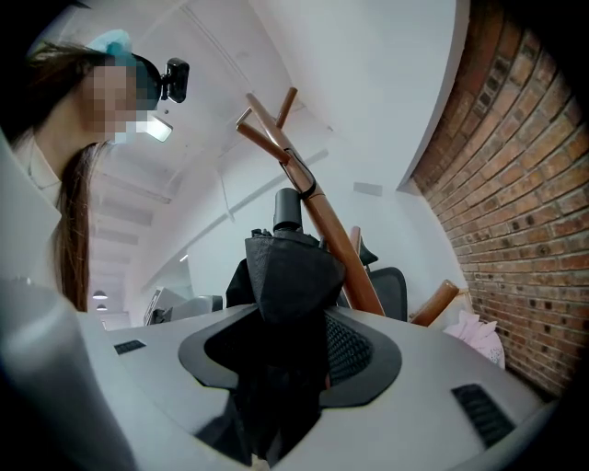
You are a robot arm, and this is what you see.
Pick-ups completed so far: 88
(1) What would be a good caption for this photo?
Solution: A fisheye view of a folded black item in front of a brown wooden stand, with a person on the left and a brick wall on the right.
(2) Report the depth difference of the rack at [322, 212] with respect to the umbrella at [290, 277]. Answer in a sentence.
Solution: The range offset of the rack at [322, 212] beyond the umbrella at [290, 277] is 6.5cm.
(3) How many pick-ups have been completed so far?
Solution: 88 pick-ups
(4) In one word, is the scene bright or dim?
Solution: Bright
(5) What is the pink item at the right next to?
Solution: The pink item is next to the brick wall.
